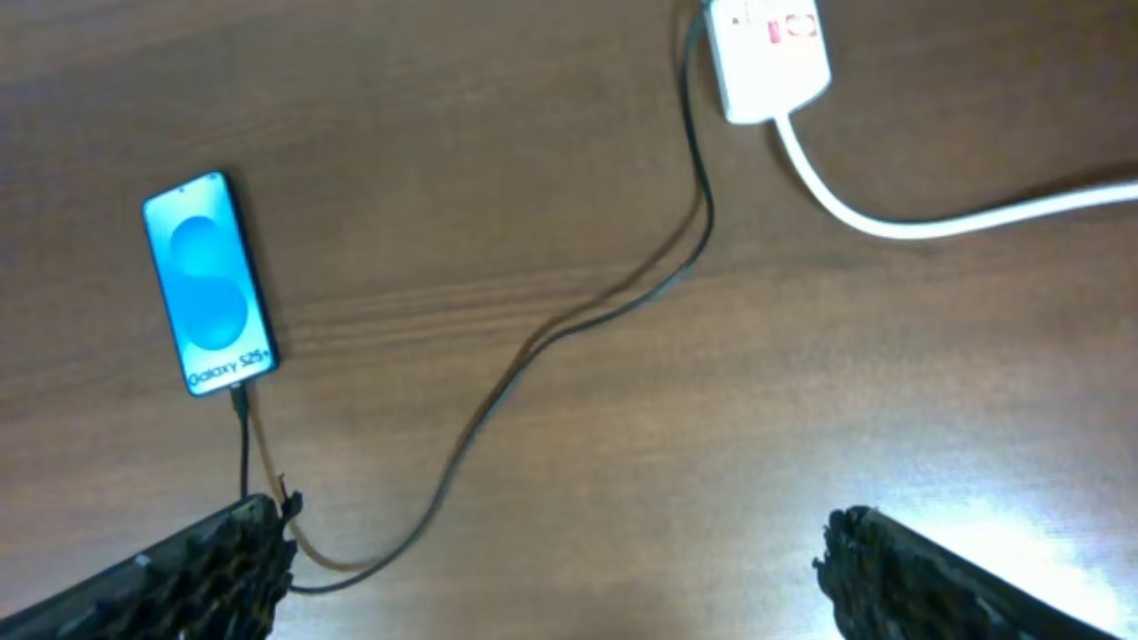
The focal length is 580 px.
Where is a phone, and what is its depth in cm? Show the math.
Position in the image: (216, 310)
Edges: (180, 186), (235, 383)
Apparent size = √((235 − 180)² + (383 − 186)²) = 205 px
Actual size ≈ 15.8 cm
Distance from the camera = focal length × actual size ÷ apparent size = 580 × 15.8 ÷ 205 = 44.7 cm
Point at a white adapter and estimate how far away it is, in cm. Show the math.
Position in the image: (769, 47)
Edges: (716, 65), (821, 44)
Apparent size = √((821 − 716)² + (65 − 44)²) = 107 px
Actual size ≈ 6.6 cm
Distance from the camera = focal length × actual size ÷ apparent size = 580 × 6.6 ÷ 107 = 35.8 cm
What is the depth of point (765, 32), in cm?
36.4
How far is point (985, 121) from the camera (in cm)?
36.5
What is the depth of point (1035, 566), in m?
0.343
